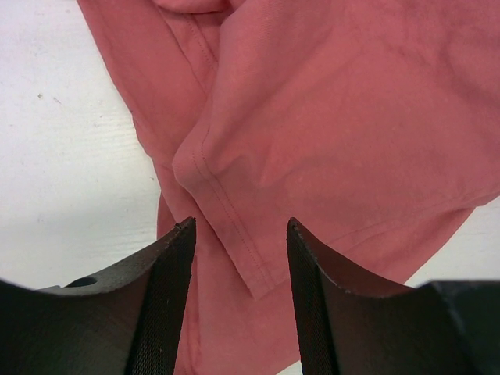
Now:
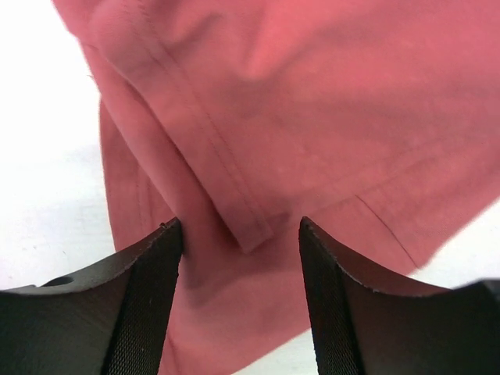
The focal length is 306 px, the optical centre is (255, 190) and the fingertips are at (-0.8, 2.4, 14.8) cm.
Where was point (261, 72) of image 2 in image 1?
[267, 182]
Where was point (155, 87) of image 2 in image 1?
[201, 191]
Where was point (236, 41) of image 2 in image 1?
[253, 167]
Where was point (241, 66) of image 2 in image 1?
[255, 179]
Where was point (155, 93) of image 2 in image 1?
[201, 195]
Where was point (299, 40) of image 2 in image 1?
[291, 163]
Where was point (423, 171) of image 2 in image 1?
[376, 242]
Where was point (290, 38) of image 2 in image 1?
[286, 163]
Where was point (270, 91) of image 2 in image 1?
[273, 192]
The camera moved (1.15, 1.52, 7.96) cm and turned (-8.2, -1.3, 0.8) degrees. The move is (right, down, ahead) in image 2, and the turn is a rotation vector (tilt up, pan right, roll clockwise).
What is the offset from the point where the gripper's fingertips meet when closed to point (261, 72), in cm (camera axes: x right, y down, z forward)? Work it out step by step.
In image 1: (267, 182)
Lens distortion: small
Without the rotation = (267, 182) rotated by (8.2, 1.3, -0.8) degrees = (274, 137)
Parallax in y = 137 - 72 = 65 px
Pixels from centre = 137 - 190 = -53 px
Depth = (focal length * move down - pixels from centre * move ahead) / parallax = (306 * 1.52 - (-53) * 7.96) / 65 = (465.12 - (-421.88)) / 65 = 887 / 65 = 13.6 cm
Right of the camera = (x - centre x) * depth / focal length = (261 - 255) * 13.6 / 306 = 0.3 cm
Down from the camera = (y - centre y) * depth / focal length = (72 - 190) * 13.6 / 306 = -5.2 cm
Offset = (right, down, depth) - fingertips = (0.3, -5.2, 13.6) - (-0.8, 2.4, 14.8) = (1.1, -7.6, -1.2) cm
Would the fingertips close on that exact spot? no
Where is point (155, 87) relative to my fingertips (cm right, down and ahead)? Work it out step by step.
In image 1: (201, 191)
Lens distortion: small
Without the rotation = (201, 191) rotated by (8.2, 1.3, -0.8) degrees = (207, 148)
Parallax in y = 148 - 87 = 61 px
Pixels from centre = 148 - 190 = -42 px
Depth = (focal length * move down - pixels from centre * move ahead) / parallax = (306 * 1.52 - (-42) * 7.96) / 61 = (465.12 - (-334.32)) / 61 = 799.44 / 61 = 13.1 cm
Right of the camera = (x - centre x) * depth / focal length = (155 - 255) * 13.1 / 306 = -4.3 cm
Down from the camera = (y - centre y) * depth / focal length = (87 - 190) * 13.1 / 306 = -4.4 cm
Offset = (right, down, depth) - fingertips = (-4.3, -4.4, 13.1) - (-0.8, 2.4, 14.8) = (-3.5, -6.8, -1.7) cm
Would the fingertips close on that exact spot? no
